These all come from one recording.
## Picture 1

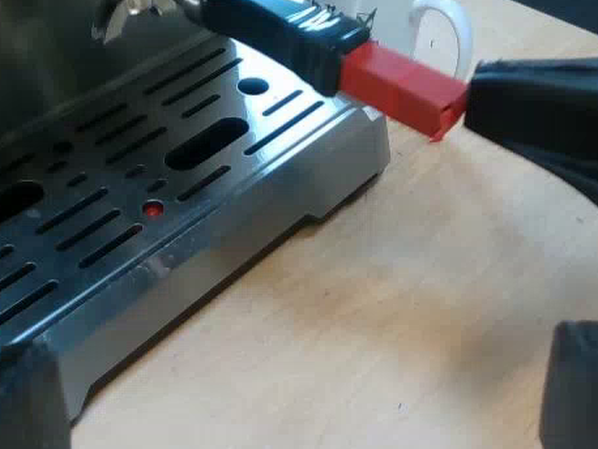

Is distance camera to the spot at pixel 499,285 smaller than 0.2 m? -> No.
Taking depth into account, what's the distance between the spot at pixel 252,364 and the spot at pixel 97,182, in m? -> 0.120 m.
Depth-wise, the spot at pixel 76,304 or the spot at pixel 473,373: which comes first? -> The spot at pixel 76,304.
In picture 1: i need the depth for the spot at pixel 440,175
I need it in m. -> 0.505 m.
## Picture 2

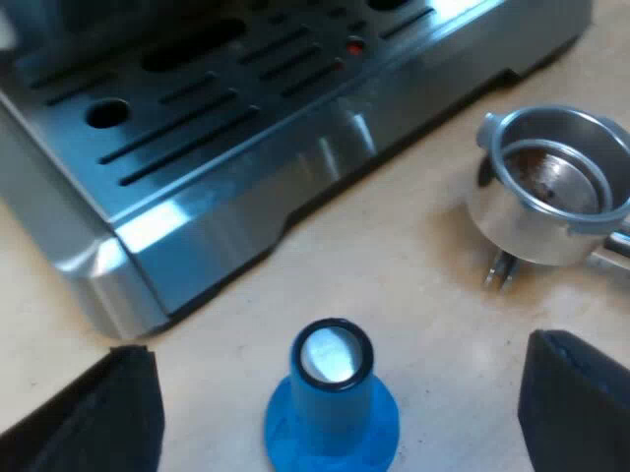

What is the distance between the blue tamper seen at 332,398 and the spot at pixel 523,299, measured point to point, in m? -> 0.129 m.
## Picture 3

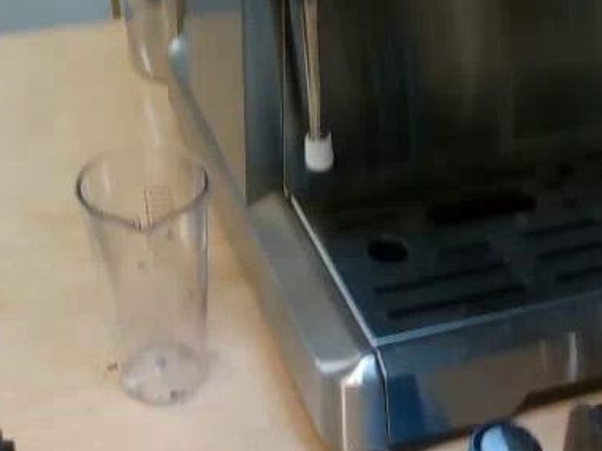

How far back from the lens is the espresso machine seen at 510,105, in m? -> 0.485 m.
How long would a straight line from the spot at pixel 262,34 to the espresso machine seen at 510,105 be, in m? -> 0.139 m.
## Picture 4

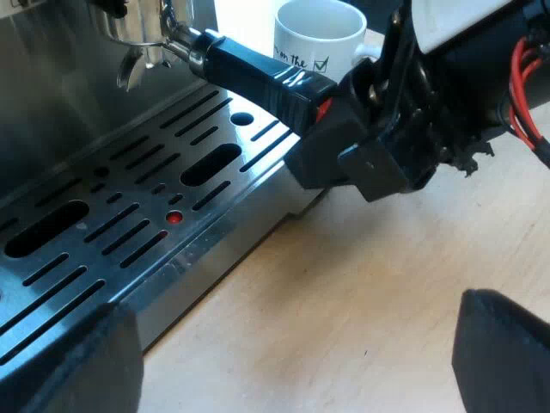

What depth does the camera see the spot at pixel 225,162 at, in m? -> 0.389 m.
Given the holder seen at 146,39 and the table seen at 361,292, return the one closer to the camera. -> The holder.
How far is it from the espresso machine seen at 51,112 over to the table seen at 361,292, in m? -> 0.240 m.
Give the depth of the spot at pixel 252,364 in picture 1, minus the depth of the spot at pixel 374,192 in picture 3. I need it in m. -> -0.079 m.
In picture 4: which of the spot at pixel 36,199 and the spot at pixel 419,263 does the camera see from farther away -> The spot at pixel 419,263.
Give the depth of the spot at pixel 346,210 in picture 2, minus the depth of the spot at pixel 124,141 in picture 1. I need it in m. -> -0.124 m.
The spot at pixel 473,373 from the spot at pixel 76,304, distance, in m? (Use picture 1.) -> 0.195 m.
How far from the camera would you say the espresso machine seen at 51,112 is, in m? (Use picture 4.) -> 0.336 m.
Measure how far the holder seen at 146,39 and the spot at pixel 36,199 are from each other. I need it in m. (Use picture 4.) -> 0.131 m.
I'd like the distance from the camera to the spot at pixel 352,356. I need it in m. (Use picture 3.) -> 0.385 m.
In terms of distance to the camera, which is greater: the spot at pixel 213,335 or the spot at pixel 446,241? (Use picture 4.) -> The spot at pixel 446,241.
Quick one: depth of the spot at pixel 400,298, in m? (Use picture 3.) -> 0.412 m.
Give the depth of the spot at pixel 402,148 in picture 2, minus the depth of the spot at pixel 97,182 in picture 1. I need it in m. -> -0.075 m.
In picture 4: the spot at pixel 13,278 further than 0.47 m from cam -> No.
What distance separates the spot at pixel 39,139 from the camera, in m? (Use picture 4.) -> 0.338 m.
